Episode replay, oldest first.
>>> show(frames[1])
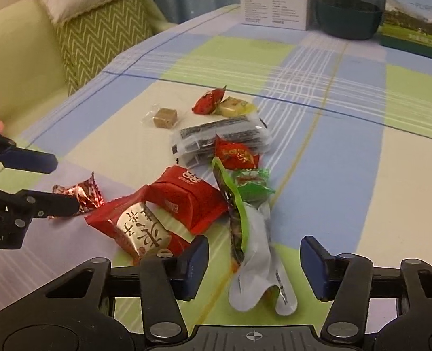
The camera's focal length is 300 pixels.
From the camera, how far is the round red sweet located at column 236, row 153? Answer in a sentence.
The round red sweet located at column 236, row 153 appears at a camera distance of 23.8 cm.
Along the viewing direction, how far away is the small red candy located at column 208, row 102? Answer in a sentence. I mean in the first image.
The distance between the lens and the small red candy located at column 208, row 102 is 31.2 cm.
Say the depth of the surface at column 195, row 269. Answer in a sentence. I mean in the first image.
The distance from the camera to the surface at column 195, row 269 is 10.5 cm.
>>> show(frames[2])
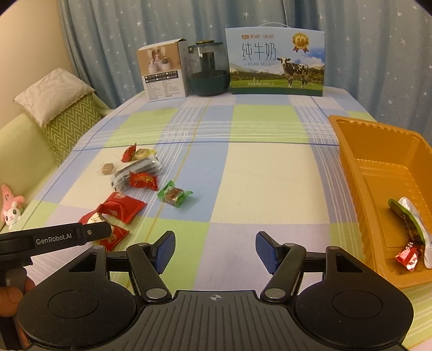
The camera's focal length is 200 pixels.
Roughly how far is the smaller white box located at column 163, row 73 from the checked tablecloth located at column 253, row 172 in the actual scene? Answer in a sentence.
Measured point to point, the smaller white box located at column 163, row 73 and the checked tablecloth located at column 253, row 172 are 44.8 cm apart.
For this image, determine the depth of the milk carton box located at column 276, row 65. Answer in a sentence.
The milk carton box located at column 276, row 65 is at a depth of 46.3 cm.
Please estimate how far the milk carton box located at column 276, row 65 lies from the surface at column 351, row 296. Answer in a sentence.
The segment joining the milk carton box located at column 276, row 65 and the surface at column 351, row 296 has a length of 56.8 cm.
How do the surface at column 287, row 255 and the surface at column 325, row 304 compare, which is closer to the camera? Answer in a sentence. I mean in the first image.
Between the surface at column 287, row 255 and the surface at column 325, row 304, the one that comes first in depth is the surface at column 325, row 304.
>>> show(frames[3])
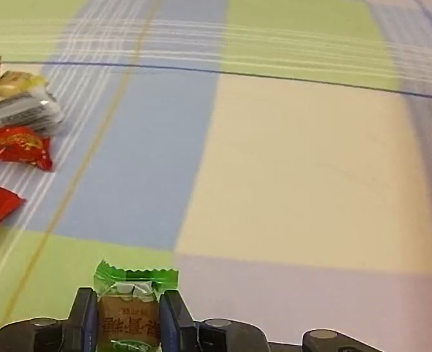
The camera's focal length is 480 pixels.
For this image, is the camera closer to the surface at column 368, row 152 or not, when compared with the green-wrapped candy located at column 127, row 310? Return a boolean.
false
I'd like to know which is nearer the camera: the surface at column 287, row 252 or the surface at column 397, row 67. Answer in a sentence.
Of the surface at column 287, row 252 and the surface at column 397, row 67, the one in front from the camera's view is the surface at column 287, row 252.
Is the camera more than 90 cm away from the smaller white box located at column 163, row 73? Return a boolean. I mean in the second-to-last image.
false
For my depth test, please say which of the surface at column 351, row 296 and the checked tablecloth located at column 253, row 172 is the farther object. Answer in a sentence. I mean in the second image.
Of the surface at column 351, row 296 and the checked tablecloth located at column 253, row 172, the one sitting further away is the checked tablecloth located at column 253, row 172.
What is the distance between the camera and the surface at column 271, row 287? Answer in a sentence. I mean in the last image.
The surface at column 271, row 287 appears at a camera distance of 23.5 cm.
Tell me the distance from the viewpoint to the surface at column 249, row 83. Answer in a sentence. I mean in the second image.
The surface at column 249, row 83 has a depth from the camera of 51.4 cm.
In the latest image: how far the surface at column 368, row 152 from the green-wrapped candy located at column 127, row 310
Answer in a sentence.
distance from the surface at column 368, row 152 to the green-wrapped candy located at column 127, row 310 is roughly 22.6 cm
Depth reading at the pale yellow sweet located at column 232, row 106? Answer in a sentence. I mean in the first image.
Along the camera's viewing axis, the pale yellow sweet located at column 232, row 106 is 31.0 cm out.
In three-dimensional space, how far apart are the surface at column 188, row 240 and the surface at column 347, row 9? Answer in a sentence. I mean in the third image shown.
Between the surface at column 188, row 240 and the surface at column 347, row 9, the distance is 33.0 cm.
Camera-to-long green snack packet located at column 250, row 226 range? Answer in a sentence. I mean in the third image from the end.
The camera is separated from the long green snack packet located at column 250, row 226 by 15.2 cm.
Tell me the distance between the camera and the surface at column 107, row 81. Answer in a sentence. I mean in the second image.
From the look of it, the surface at column 107, row 81 is 113.2 cm from the camera.
